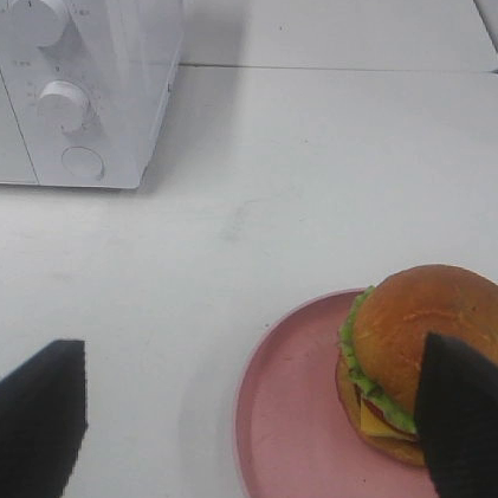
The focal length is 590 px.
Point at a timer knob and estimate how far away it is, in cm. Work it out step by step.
Location: (64, 102)
Edge pixels: (52, 126), (75, 85)
Span in the image = sqrt((75 - 52)^2 + (126 - 85)^2) = 47 px
Actual span ≈ 3.8 cm
Depth = focal length * actual span / span in the image = 590 * 3.8 / 47 = 47.7 cm
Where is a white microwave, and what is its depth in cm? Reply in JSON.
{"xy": [19, 75], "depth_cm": 46.3}
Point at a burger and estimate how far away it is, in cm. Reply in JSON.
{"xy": [445, 299], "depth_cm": 33.7}
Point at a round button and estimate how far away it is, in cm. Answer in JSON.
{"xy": [40, 13], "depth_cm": 40.9}
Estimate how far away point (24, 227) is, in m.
0.529
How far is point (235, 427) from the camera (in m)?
0.376
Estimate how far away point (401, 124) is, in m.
0.639
